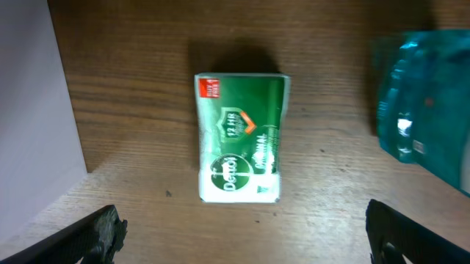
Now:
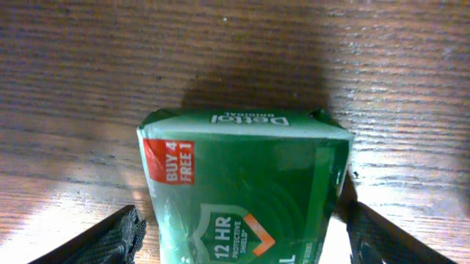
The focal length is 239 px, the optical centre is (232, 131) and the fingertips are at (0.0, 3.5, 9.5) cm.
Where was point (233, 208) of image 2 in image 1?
[235, 108]
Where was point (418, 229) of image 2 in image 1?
[345, 145]
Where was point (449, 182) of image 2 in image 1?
[357, 113]
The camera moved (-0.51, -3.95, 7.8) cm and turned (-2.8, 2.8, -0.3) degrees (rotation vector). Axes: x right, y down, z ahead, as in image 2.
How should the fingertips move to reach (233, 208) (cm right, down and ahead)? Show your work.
In image 1: (235, 108)
Lens distortion: small
Without the rotation = (235, 108) rotated by (2.8, -2.8, 0.3) degrees = (223, 96)
Disparity in y = 96 − 208 = -112 px
Pixels from centre = 96 − 131 = -35 px
Depth = (focal length × move down − pixels from centre × move ahead) ÷ disparity = (239 × (-3.95) − (-35) × 7.8) ÷ (-112) = (-944.05 − (-273)) ÷ (-112) = -671.05 ÷ (-112) = 6.0 cm
Right of the camera = (x − centre x) × depth ÷ focal length = (233 − 232) × 6.0 ÷ 239 = 0.0 cm
Down from the camera = (y − centre y) × depth ÷ focal length = (208 − 131) × 6.0 ÷ 239 = 1.9 cm
From the fingertips = (right, down, depth) − fingertips = (0.0, 1.9, 6.0) − (0.0, 3.5, 9.5) = (0.0, -1.6, -3.5) cm
Would the fingertips close on that exact spot? no
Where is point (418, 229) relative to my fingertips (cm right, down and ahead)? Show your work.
In image 1: (345, 145)
Lens distortion: small
Without the rotation = (345, 145) rotated by (2.8, -2.8, 0.3) degrees = (331, 134)
Disparity in y = 134 − 229 = -95 px
Pixels from centre = 134 − 131 = 3 px
Depth = (focal length × move down − pixels from centre × move ahead) ÷ disparity = (239 × (-3.95) − 3 × 7.8) ÷ (-95) = (-944.05 − 23.4) ÷ (-95) = -967.45 ÷ (-95) = 10.2 cm
Right of the camera = (x − centre x) × depth ÷ focal length = (418 − 232) × 10.2 ÷ 239 = 7.9 cm
Down from the camera = (y − centre y) × depth ÷ focal length = (229 − 131) × 10.2 ÷ 239 = 4.2 cm
From the fingertips = (right, down, depth) − fingertips = (7.9, 4.2, 10.2) − (0.0, 3.5, 9.5) = (7.9, 0.7, 0.7) cm
Would the fingertips close on that exact spot? no
